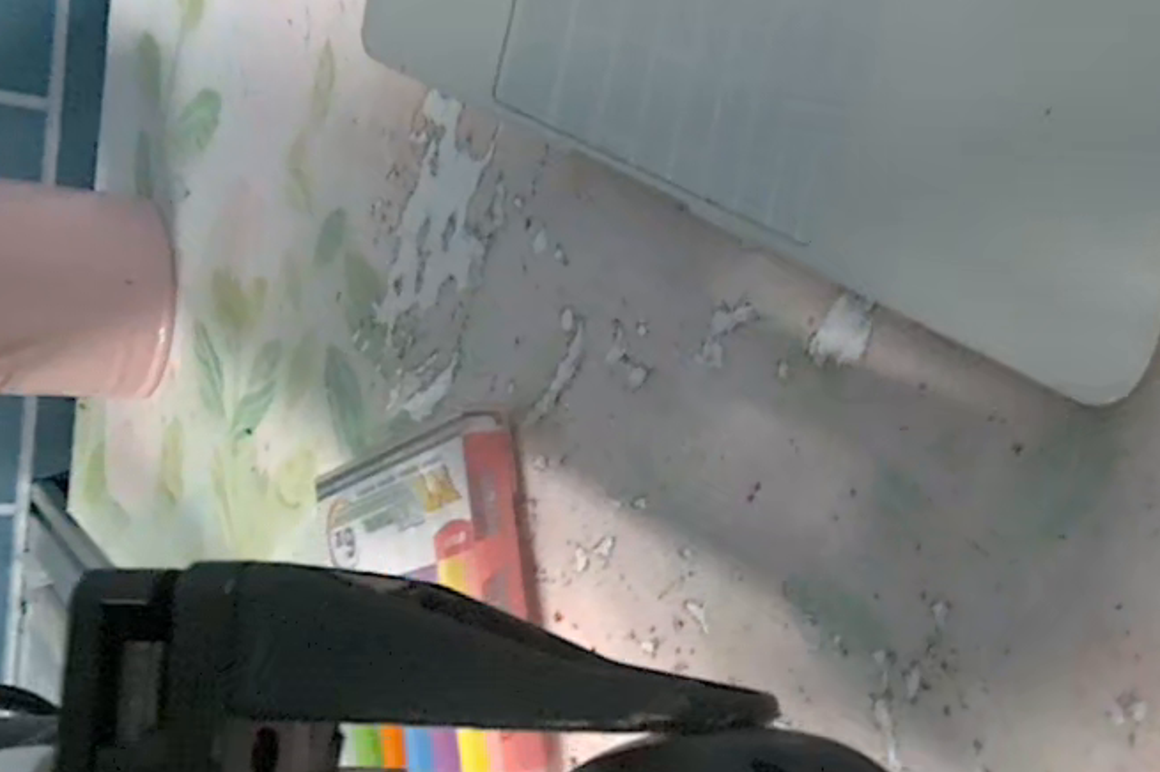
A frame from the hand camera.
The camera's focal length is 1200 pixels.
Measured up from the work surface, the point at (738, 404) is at 0.0 centimeters.
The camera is 21.5 centimeters above the work surface.
